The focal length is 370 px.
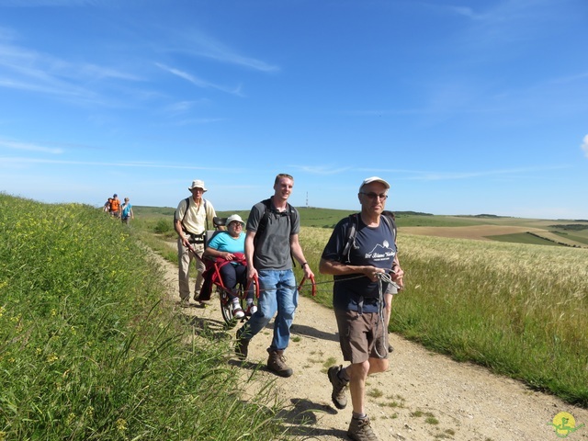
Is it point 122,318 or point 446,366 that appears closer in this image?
point 122,318

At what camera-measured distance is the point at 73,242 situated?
5.37 meters

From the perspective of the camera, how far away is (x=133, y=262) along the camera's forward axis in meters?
6.00

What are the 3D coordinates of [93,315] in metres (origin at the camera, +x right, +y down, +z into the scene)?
(-1.77, 0.84, 3.30)

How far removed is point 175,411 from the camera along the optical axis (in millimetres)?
2139

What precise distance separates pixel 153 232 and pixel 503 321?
920 inches

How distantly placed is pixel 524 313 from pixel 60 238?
281 inches

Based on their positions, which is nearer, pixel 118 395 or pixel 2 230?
pixel 118 395

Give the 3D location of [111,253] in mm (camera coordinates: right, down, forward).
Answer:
(-2817, 504, 5789)

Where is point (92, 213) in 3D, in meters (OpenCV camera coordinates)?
(-8.02, -0.27, 14.91)

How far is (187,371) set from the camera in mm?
2420

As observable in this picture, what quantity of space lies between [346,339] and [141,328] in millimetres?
1842

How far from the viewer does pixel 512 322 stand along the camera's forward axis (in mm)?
5902

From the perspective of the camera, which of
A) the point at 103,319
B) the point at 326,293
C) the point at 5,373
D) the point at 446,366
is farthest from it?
the point at 326,293

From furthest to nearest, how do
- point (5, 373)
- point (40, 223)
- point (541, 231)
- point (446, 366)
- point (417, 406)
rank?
point (541, 231)
point (40, 223)
point (446, 366)
point (417, 406)
point (5, 373)

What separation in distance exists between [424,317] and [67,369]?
5390 millimetres

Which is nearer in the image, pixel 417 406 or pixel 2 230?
pixel 417 406

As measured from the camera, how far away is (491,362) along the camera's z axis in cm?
484

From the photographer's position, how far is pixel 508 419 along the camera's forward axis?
3.73 meters

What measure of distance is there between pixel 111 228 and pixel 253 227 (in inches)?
304

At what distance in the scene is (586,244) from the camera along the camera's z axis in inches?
1988

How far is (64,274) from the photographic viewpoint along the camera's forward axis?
163 inches

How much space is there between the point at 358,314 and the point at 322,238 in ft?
73.5
